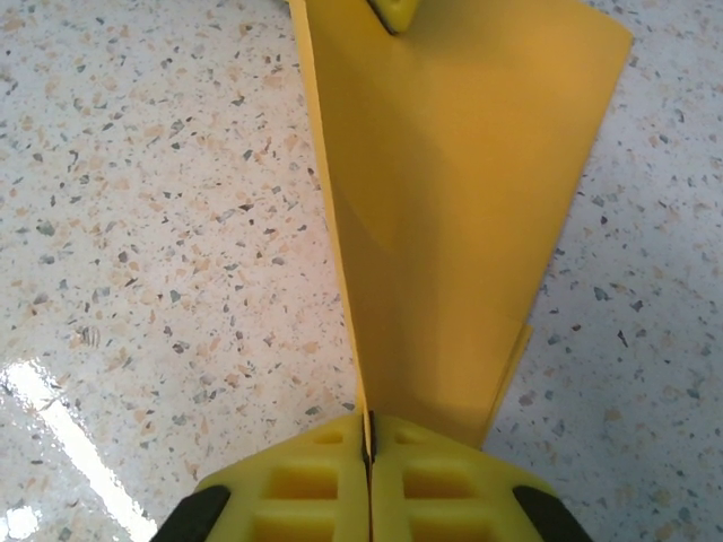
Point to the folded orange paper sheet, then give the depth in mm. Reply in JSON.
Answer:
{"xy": [452, 226], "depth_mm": 112}

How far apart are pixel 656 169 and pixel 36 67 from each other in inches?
6.97

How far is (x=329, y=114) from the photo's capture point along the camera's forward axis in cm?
11.8

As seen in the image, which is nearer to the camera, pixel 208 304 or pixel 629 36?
pixel 208 304

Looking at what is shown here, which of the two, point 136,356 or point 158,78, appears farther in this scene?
point 158,78

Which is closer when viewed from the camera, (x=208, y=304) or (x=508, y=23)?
(x=208, y=304)

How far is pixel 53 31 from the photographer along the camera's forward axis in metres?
0.125

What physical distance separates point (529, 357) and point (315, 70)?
0.093m

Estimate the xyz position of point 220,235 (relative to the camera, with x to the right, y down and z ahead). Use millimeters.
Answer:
(-36, -10, 111)

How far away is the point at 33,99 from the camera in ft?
0.387

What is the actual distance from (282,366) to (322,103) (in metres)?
0.069

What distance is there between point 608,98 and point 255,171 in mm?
105

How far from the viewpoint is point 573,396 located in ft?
0.347

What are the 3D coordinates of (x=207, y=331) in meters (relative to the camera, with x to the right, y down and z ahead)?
(-0.037, 0.013, 0.104)

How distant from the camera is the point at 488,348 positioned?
105 mm

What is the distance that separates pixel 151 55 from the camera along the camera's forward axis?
0.125m

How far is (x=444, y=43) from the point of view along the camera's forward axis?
0.419 feet

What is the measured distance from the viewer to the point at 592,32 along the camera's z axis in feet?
0.444
